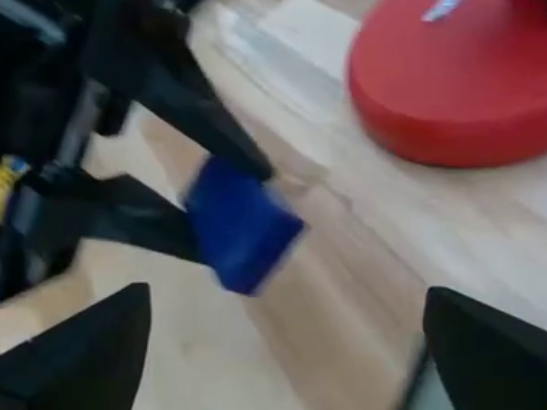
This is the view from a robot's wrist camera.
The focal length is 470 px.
left or right of the jaws: the block at (241, 227)
Options: left | right
left
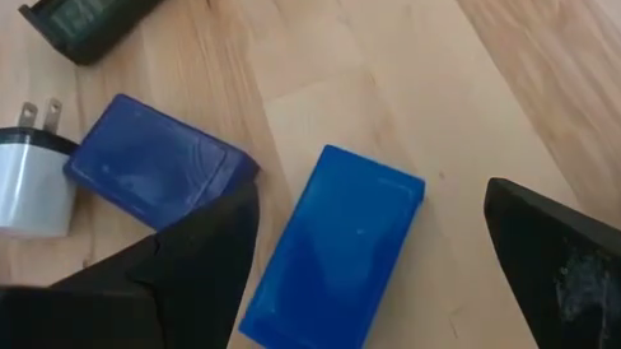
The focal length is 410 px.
left or right of the jaws: the white plug adapter at (9, 181)
Options: right | left
left
